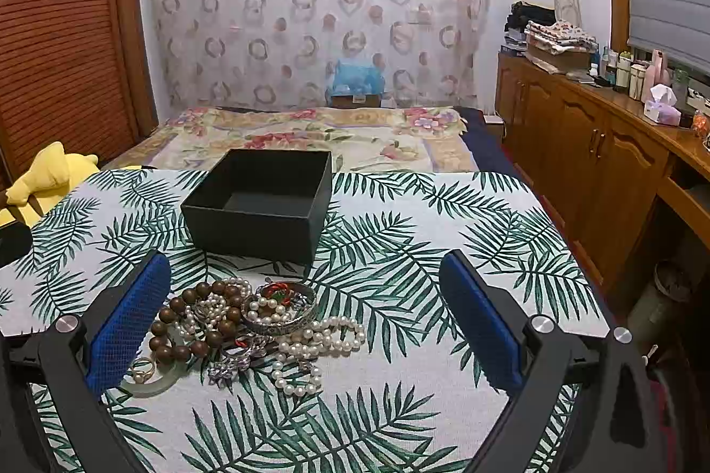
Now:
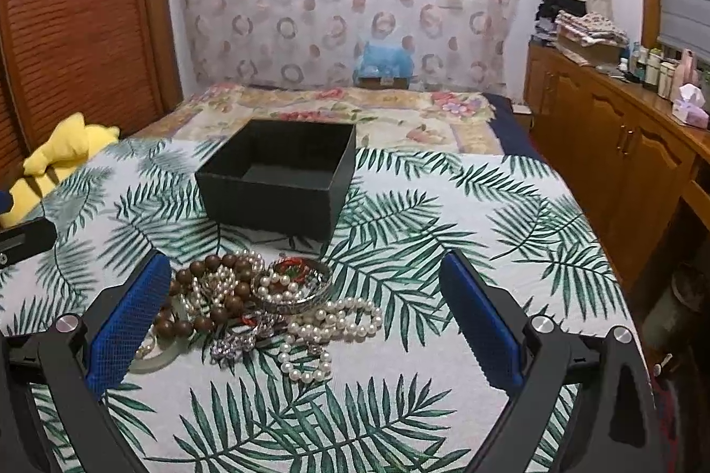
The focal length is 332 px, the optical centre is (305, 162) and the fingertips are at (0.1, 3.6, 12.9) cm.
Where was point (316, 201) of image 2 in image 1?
[296, 228]
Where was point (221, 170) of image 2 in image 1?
[205, 202]
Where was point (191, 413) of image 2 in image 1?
[196, 430]
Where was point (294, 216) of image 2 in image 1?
[277, 242]
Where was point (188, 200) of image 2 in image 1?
[174, 230]
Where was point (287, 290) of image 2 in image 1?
[275, 313]
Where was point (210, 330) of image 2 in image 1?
[206, 353]
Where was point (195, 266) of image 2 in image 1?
[187, 294]
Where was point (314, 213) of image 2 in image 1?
[295, 239]
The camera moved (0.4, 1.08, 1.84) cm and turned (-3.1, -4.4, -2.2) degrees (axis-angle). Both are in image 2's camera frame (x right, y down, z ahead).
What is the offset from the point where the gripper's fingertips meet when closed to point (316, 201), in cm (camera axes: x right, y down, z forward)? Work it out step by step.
In image 1: (296, 228)
Lens distortion: small
With the camera's turn undone = (296, 228) rotated by (3.1, 4.4, 2.2) degrees = (319, 210)
Disparity in y = 210 − 201 = 9 px, too small to triangulate
Estimated depth ≈ 26.7 cm
Right of the camera = (x − centre x) × depth / focal length = (316 − 305) × 26.7 / 332 = 0.9 cm
Down from the camera = (y − centre y) × depth / focal length = (201 − 162) × 26.7 / 332 = 3.1 cm
Offset = (right, down, depth) − fingertips = (0.9, 3.1, 26.7) − (0.1, 3.6, 12.9) = (0.8, -0.5, 13.8) cm
Would closing now pinch that exact spot? no
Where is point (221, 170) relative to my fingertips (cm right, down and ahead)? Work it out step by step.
In image 1: (205, 202)
Lens distortion: too large to triangulate
Estimated depth ≈ 33.9 cm
Right of the camera ≈ -8.8 cm
Down from the camera ≈ 0.9 cm
Offset = (right, down, depth) − fingertips = (-8.8, 0.9, 33.9) − (0.1, 3.6, 12.9) = (-8.9, -2.7, 21.0) cm
Would closing now pinch that exact spot? no
